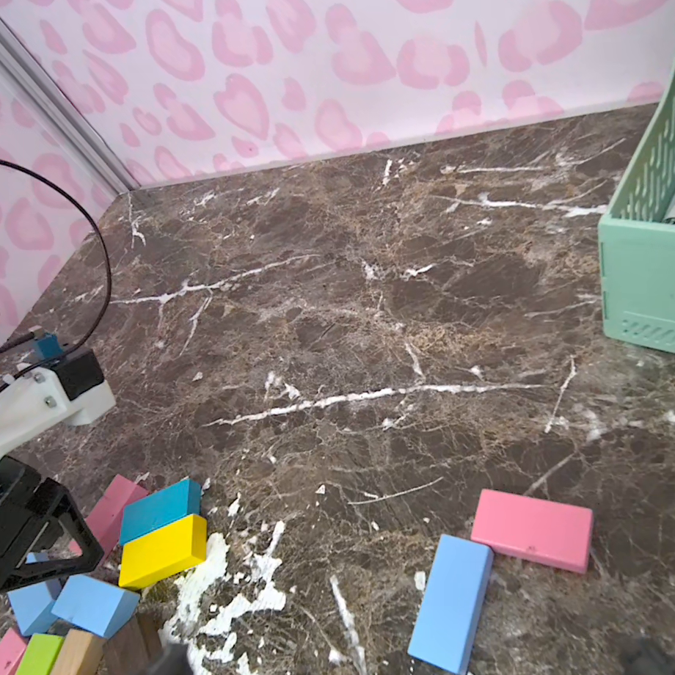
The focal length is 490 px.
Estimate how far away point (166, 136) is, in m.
0.689
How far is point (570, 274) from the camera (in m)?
0.362
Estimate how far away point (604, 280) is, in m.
0.285
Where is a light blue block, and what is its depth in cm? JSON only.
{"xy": [95, 607], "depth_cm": 34.2}
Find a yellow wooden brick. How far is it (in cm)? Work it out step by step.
Position in the image: (168, 549)
Endpoints: (119, 571), (205, 535)
Size in pixels = sqrt((205 - 119)^2 + (571 - 535)^2) = 93 px
True size ≈ 6.6 cm
Depth = focal length * true size / size in pixels = 490 * 6.6 / 93 = 34.8 cm
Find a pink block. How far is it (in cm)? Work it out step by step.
Position in the image: (539, 530)
Endpoints: (475, 517), (589, 542)
Size in pixels = sqrt((589 - 475)^2 + (542 - 517)^2) = 117 px
True size ≈ 6.0 cm
Depth = focal length * true size / size in pixels = 490 * 6.0 / 117 = 25.1 cm
